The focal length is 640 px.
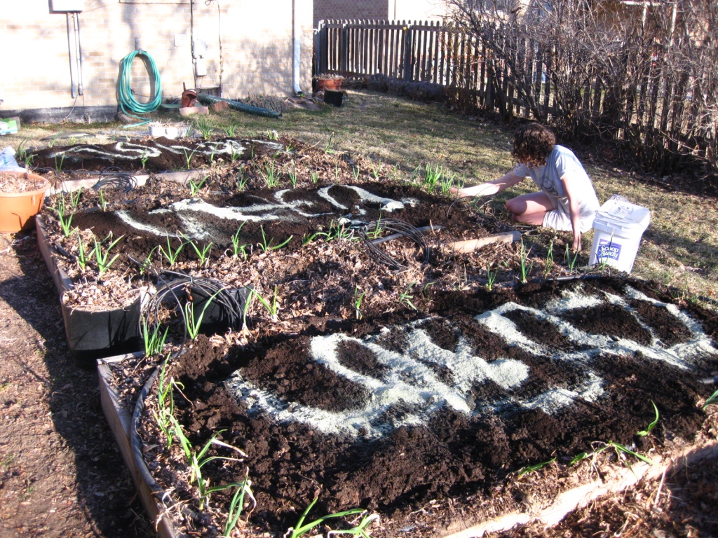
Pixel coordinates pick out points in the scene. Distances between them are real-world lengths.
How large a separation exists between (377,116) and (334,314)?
25.6ft

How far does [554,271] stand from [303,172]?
287 centimetres

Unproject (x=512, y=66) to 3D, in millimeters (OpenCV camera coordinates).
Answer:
(2373, -3129, 9867)

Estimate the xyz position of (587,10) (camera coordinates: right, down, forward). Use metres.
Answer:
(3.16, -3.58, 8.86)

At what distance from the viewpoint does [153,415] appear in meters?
2.68

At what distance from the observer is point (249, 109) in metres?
10.5

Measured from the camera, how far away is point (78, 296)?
3.52 meters

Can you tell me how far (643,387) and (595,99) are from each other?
642 cm

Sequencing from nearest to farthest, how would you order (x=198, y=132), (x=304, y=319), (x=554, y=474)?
(x=554, y=474)
(x=304, y=319)
(x=198, y=132)

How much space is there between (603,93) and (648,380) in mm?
6527

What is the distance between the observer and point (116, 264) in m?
4.09

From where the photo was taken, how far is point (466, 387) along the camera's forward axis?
118 inches

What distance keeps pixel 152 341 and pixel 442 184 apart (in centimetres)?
340

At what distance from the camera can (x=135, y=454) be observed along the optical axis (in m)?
2.50

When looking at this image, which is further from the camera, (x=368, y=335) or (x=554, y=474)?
(x=368, y=335)

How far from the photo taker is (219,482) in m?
2.39

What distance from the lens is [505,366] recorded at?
3.16 metres

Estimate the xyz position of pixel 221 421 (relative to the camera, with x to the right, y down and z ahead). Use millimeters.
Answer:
(-589, 652, 2736)

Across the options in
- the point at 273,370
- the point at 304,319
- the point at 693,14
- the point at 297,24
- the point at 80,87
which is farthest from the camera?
the point at 297,24

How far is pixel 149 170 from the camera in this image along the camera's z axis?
20.4 ft

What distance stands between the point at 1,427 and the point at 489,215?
153 inches

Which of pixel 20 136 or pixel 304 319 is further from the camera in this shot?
pixel 20 136

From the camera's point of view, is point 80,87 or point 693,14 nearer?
point 693,14
